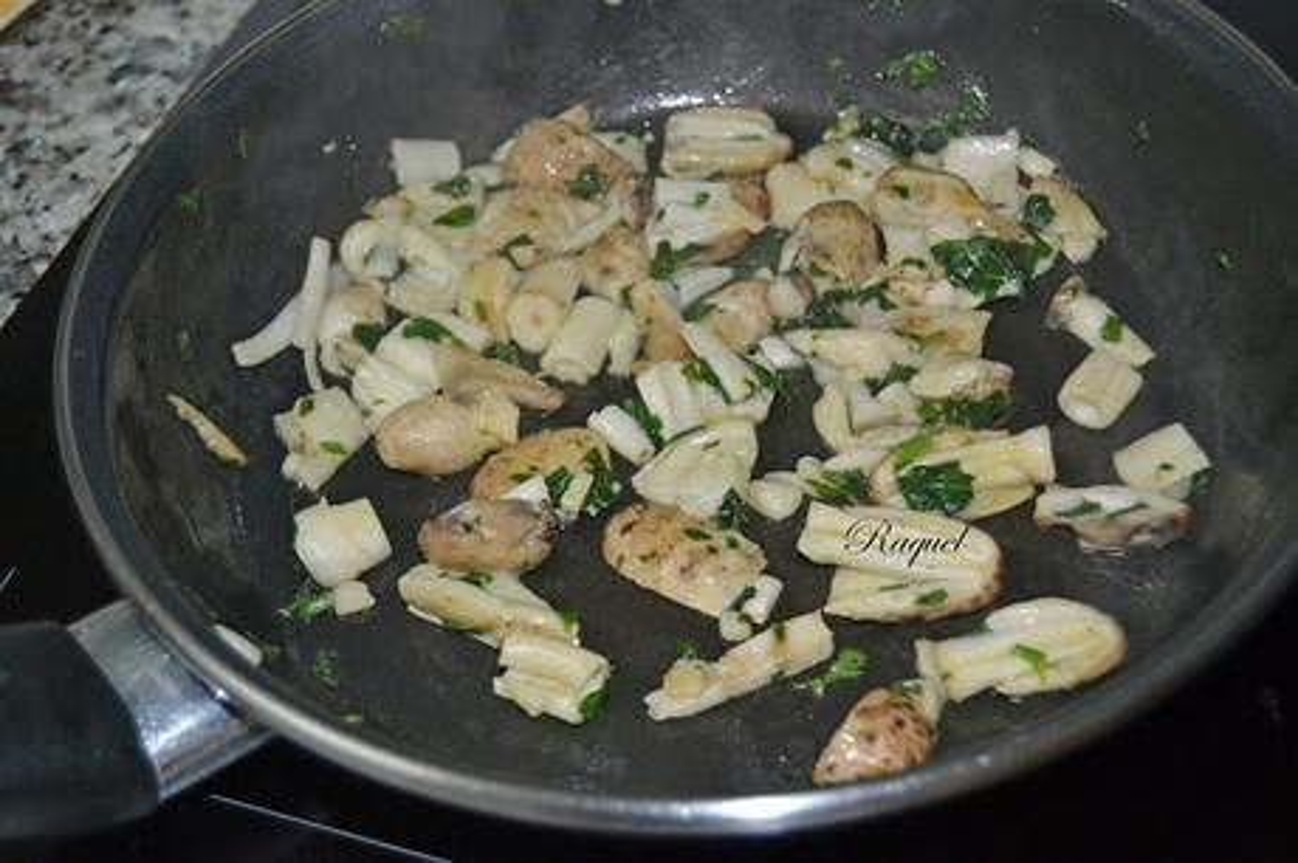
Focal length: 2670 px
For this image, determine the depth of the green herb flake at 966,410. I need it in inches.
23.7 inches
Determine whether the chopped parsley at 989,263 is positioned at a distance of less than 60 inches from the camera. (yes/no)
yes
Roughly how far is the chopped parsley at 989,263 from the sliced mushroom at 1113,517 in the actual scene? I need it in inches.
3.3 inches
